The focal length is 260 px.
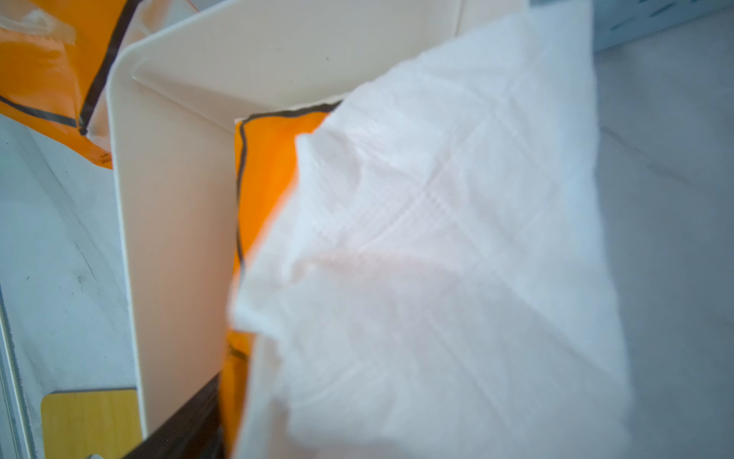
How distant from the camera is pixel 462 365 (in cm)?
7.1

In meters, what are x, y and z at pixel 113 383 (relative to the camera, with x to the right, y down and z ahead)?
(-0.201, 0.118, 0.211)

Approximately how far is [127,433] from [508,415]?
11.21 inches

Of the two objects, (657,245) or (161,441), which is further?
(657,245)

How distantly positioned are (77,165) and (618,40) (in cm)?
39.7

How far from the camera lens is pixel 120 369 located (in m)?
0.209

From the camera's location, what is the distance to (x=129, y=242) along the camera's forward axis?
0.299ft

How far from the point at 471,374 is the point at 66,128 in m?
0.213

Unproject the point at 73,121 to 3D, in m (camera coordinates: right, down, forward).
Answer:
(-0.145, -0.052, 0.131)

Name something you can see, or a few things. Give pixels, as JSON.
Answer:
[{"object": "white tissue sheet", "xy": [457, 238]}]

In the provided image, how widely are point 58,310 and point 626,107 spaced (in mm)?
438

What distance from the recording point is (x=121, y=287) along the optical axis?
21.2 cm

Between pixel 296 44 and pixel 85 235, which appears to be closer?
pixel 296 44

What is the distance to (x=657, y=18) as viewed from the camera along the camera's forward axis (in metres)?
0.122

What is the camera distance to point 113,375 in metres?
0.211

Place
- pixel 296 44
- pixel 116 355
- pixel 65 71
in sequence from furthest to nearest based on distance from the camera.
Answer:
pixel 116 355, pixel 65 71, pixel 296 44

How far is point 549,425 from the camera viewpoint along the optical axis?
66 mm

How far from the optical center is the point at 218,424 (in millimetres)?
72
